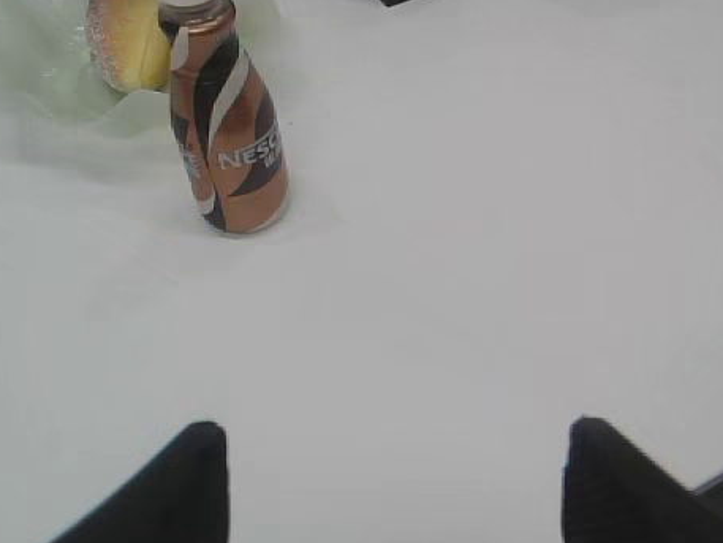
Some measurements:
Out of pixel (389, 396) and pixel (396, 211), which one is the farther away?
pixel (396, 211)
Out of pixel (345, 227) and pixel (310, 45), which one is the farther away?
pixel (310, 45)
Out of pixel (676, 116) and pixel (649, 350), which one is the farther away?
pixel (676, 116)
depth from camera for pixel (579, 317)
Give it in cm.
42.0
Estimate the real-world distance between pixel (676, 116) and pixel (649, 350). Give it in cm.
19.4
